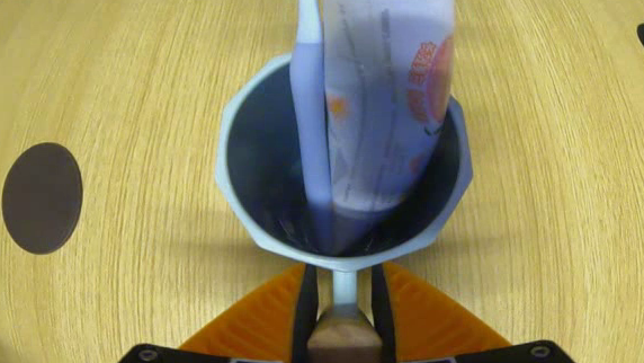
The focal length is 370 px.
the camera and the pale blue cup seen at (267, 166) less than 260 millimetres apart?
yes

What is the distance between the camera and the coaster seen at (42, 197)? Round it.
21 centimetres

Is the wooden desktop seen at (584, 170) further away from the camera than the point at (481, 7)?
no

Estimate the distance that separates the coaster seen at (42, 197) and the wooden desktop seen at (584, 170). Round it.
38 centimetres

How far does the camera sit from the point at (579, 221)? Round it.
19 centimetres

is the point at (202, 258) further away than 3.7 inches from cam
yes

